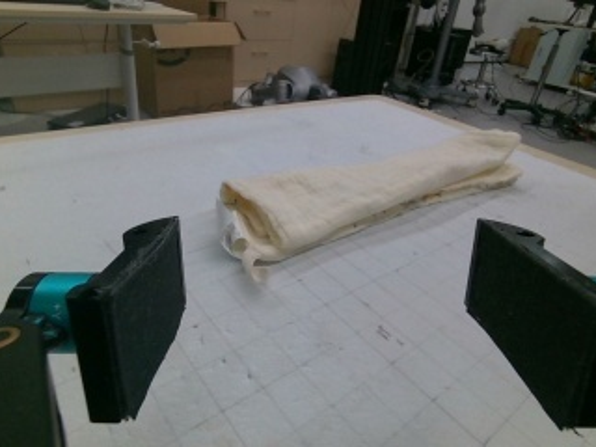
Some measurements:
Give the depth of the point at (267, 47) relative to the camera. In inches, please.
116.5 inches

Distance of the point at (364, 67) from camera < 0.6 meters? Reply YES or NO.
NO

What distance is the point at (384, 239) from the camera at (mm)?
291 millimeters

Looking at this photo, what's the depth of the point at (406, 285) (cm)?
24.8 centimeters

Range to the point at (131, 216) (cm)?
27.8 centimeters

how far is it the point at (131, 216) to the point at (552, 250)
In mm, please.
308 millimeters

